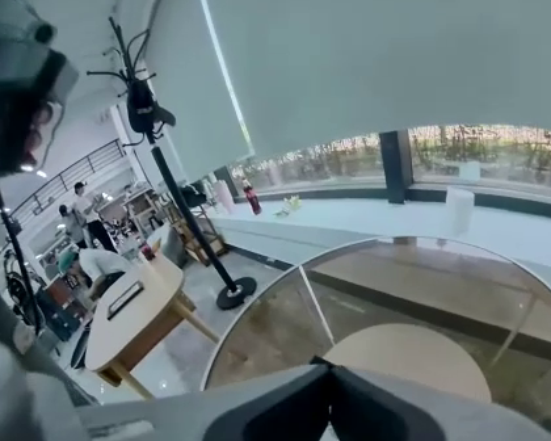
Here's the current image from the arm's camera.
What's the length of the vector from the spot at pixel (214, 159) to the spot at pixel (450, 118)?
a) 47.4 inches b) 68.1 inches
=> b
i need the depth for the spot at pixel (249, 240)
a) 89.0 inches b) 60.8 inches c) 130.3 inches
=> b
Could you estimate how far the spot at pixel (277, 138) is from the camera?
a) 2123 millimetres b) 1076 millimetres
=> b
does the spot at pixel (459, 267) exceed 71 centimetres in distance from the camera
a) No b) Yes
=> a
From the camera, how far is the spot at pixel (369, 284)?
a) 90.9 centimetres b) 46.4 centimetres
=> b
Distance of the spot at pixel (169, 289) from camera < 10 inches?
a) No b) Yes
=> a
